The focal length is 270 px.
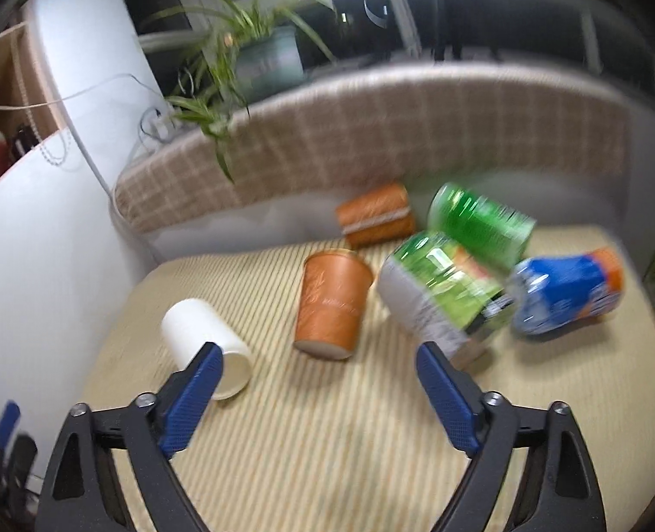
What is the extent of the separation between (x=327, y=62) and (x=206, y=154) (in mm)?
819

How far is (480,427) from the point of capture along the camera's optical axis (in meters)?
0.061

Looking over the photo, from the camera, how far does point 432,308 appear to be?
0.173 metres

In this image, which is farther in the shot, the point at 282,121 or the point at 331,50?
the point at 331,50

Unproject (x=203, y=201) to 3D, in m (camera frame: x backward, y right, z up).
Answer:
(-0.410, -0.210, 0.111)

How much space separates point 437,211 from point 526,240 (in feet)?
0.351

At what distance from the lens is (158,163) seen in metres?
0.363

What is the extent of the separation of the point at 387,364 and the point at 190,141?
1.316ft

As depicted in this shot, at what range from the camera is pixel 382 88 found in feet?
0.809

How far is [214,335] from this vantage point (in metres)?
0.218

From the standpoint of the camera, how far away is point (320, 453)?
180 mm

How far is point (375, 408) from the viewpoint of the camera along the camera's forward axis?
0.650ft

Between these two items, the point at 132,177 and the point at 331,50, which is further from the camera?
the point at 331,50

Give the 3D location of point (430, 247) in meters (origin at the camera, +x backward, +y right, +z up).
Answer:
(-0.196, 0.080, 0.015)

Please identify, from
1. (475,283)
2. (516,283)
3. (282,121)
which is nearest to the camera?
(475,283)

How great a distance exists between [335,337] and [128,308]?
0.449m

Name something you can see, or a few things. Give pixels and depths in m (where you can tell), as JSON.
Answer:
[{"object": "orange paper cup", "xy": [332, 304], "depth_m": 0.221}, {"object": "white cup", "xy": [200, 334], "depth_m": 0.217}, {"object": "blue can", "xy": [572, 286]}]

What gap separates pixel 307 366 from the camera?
245 millimetres
